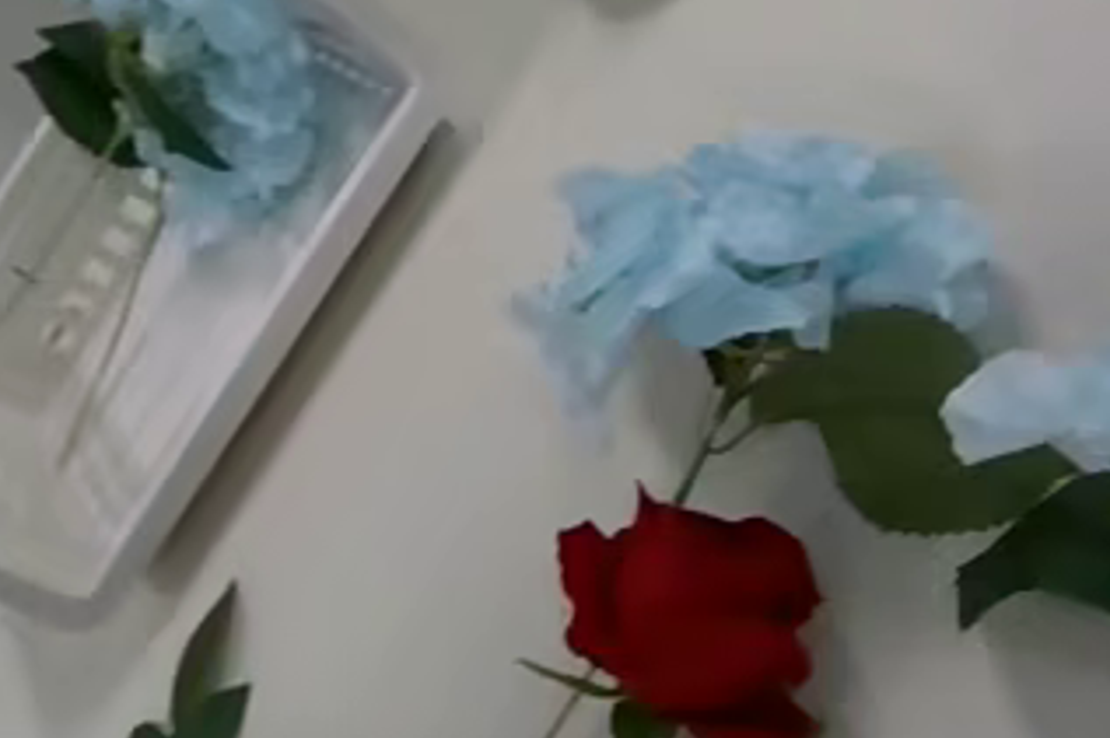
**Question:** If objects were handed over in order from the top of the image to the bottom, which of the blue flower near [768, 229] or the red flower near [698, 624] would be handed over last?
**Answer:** the red flower

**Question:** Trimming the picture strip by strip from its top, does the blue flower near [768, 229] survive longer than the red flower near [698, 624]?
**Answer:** no

